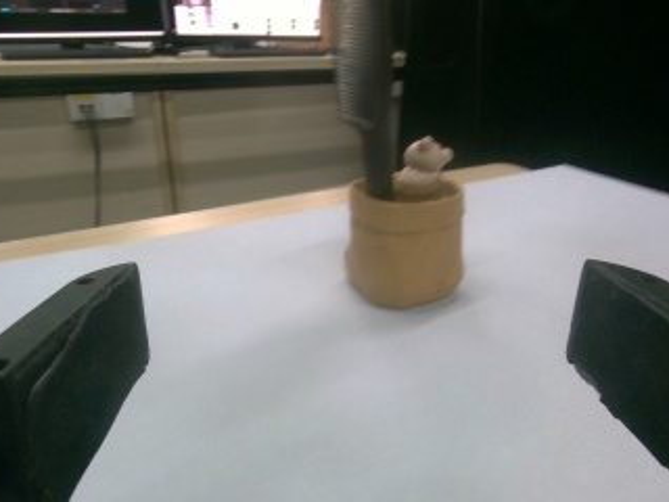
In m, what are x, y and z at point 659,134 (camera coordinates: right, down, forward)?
(0.730, -0.262, 1.052)

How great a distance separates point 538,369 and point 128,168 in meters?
1.379

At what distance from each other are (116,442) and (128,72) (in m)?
1.244

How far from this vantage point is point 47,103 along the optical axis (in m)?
1.174

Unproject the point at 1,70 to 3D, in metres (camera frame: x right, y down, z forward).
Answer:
(-0.810, -0.439, 1.053)

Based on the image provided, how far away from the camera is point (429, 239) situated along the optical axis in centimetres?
29.3

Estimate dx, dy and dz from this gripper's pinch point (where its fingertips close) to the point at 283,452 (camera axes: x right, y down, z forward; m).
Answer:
(-0.028, 0.085, 0.093)

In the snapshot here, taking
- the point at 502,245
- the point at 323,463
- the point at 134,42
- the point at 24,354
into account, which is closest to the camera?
the point at 24,354

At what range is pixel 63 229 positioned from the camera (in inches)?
52.22

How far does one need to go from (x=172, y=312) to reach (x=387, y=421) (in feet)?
0.525

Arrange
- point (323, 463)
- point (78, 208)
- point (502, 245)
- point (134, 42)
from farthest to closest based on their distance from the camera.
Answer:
1. point (134, 42)
2. point (78, 208)
3. point (502, 245)
4. point (323, 463)

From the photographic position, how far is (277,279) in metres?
0.345

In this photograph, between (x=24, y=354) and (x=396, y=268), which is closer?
(x=24, y=354)

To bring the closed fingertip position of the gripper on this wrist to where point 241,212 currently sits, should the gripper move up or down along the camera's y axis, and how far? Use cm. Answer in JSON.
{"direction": "up", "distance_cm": 5.2}

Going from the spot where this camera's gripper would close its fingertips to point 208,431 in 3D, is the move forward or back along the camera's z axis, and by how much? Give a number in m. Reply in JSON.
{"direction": "forward", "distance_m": 0.100}

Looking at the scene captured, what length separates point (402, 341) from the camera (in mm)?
283

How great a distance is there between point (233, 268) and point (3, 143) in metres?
1.170

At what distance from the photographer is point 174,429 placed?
0.215m

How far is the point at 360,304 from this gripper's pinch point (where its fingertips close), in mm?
208

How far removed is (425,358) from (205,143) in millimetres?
1388

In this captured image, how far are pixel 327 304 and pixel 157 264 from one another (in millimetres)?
144

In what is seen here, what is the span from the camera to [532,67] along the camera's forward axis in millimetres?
1356

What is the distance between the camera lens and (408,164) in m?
0.327

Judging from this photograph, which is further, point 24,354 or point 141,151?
point 141,151

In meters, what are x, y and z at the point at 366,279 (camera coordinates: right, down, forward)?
(0.022, 0.019, 0.311)

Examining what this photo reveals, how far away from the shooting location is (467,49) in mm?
1393

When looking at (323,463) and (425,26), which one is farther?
(425,26)
